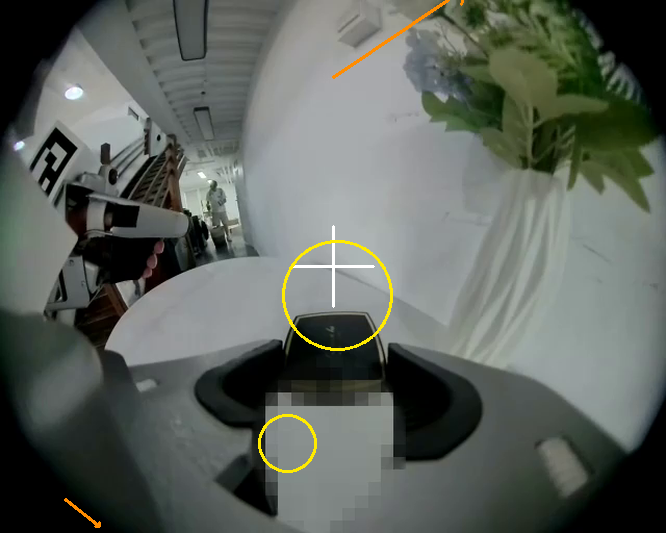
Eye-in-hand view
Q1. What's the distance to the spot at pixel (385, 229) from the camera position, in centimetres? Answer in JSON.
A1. {"value_cm": 27.6}

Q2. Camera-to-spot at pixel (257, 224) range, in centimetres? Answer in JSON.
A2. {"value_cm": 177.6}

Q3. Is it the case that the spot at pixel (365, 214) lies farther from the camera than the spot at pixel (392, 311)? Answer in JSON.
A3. {"value": true}

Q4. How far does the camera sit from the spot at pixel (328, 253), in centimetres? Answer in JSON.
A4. {"value_cm": 47.4}

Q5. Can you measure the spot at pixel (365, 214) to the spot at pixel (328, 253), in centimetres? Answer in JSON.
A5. {"value_cm": 19.8}

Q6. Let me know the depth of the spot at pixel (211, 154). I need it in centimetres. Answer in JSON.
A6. {"value_cm": 263.0}

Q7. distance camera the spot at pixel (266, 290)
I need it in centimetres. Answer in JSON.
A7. {"value_cm": 33.2}

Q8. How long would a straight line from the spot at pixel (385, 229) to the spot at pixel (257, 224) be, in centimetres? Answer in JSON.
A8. {"value_cm": 188.2}

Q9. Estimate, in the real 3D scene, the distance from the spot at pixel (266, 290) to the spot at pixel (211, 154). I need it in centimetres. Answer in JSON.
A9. {"value_cm": 445.0}

